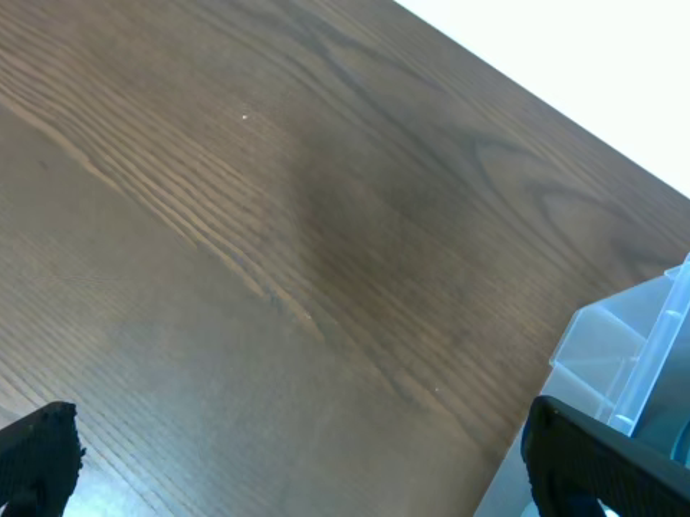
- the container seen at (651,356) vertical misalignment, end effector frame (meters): down by 0.11
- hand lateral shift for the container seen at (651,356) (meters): right by 0.22
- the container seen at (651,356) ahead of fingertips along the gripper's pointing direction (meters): 0.16
